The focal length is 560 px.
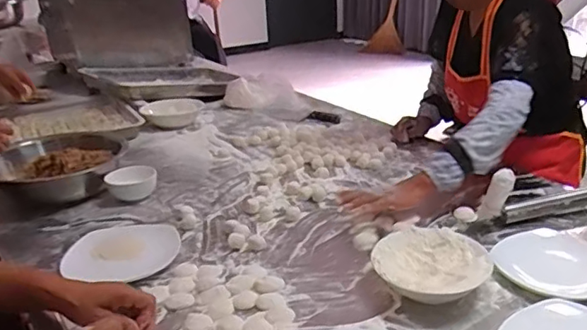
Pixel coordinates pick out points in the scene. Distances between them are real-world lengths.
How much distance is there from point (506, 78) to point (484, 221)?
277mm

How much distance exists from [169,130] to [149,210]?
0.461 metres

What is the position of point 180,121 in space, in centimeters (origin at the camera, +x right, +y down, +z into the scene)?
(-29.9, -11.5, 154.3)

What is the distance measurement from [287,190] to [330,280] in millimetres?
320

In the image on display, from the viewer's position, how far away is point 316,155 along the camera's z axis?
1.262m

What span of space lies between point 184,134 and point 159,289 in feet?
2.326

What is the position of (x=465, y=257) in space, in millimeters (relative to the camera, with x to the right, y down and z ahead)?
(259, 140, 811)

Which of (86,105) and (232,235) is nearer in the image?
(232,235)

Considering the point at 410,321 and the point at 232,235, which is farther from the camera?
the point at 232,235

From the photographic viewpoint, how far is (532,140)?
1.200 metres

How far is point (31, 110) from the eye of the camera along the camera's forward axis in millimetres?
1690

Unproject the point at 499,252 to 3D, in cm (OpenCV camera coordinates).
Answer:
(32.6, 13.8, 84.5)

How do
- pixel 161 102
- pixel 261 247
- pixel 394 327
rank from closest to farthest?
pixel 394 327 → pixel 261 247 → pixel 161 102

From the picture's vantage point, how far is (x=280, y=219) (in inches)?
40.68

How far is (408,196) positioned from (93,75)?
1.180 metres

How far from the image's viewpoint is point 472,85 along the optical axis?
1244mm

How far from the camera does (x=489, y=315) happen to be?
0.745 meters

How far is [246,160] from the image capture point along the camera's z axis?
1301 mm

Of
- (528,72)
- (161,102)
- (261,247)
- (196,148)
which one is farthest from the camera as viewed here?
(161,102)

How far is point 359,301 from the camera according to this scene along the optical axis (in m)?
0.795

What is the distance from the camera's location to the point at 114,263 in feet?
2.940

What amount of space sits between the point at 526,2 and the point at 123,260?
2.835 feet

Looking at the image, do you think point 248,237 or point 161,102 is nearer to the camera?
point 248,237
